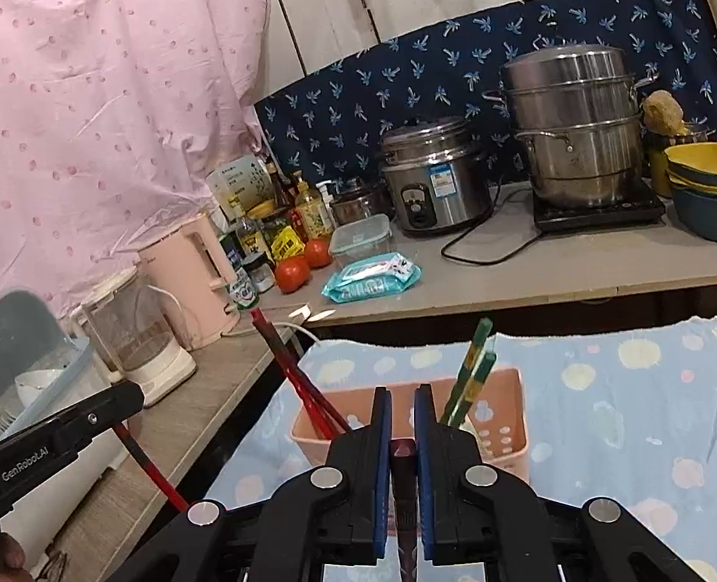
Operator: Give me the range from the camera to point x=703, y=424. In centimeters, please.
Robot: 28.4 centimeters
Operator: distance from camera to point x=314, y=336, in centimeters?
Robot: 72.2 centimeters
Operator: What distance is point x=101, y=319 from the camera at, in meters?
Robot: 0.669 meters
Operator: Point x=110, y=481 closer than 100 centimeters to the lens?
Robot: Yes
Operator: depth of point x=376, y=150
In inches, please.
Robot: 48.0 inches
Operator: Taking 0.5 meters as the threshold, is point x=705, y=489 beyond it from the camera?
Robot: No
